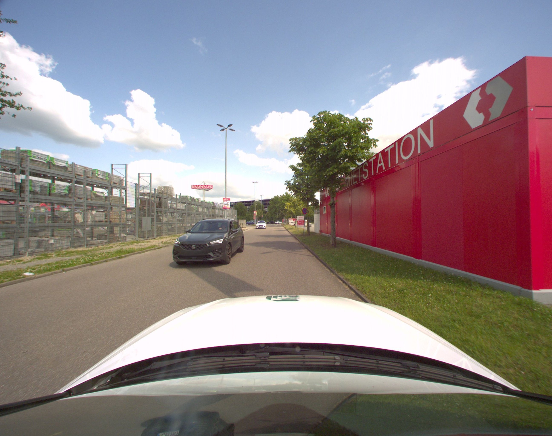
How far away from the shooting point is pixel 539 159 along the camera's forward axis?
3146 mm

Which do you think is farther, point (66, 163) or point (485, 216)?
point (66, 163)

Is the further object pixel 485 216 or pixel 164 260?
pixel 164 260

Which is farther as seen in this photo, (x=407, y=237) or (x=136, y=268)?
(x=136, y=268)

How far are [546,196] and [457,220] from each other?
1235 millimetres

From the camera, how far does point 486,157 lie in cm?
365

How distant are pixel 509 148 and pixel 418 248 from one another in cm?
280

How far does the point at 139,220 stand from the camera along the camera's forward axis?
15.4 m

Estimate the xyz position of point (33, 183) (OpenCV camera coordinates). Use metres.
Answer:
(-10.78, -1.45, 9.04)

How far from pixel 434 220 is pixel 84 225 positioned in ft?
50.0

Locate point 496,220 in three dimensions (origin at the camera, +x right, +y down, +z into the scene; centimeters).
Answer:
(368, 6, 351)

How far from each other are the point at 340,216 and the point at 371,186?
3970 mm

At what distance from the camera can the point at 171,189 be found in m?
21.1

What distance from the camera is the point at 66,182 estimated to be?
9996mm

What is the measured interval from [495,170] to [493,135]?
61 cm

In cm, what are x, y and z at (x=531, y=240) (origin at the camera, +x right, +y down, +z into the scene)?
(376, 36, 309)

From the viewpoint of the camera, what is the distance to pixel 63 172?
34.3 ft

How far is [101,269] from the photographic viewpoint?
699cm

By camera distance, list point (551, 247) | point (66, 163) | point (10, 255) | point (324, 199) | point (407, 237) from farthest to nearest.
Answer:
point (324, 199), point (66, 163), point (10, 255), point (407, 237), point (551, 247)

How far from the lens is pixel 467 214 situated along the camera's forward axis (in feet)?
13.2

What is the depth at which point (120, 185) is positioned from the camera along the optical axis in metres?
13.5

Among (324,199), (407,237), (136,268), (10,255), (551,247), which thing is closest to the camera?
(551,247)

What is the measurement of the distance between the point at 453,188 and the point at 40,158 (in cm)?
1546
